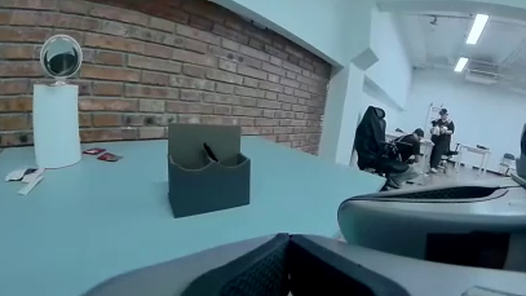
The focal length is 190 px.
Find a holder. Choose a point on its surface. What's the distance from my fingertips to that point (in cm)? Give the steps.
Where the fingertips would meet: at (297, 232), depth ≈ 11.0 cm
Holder: at (208, 172), depth ≈ 33.8 cm
Ahead = object depth − fingertip depth = 33.8 − 11.0 = 22.8 cm
Right of the fingertips ≈ -14.5 cm
Down from the fingertips ≈ 0.0 cm
Total distance = √(ahead² + right² + down²) = √(22.8² + (-14.5)² + 0.0²) = 27.0 cm
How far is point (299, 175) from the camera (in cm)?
62.9
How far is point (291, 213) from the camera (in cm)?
39.3
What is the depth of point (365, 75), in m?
2.084
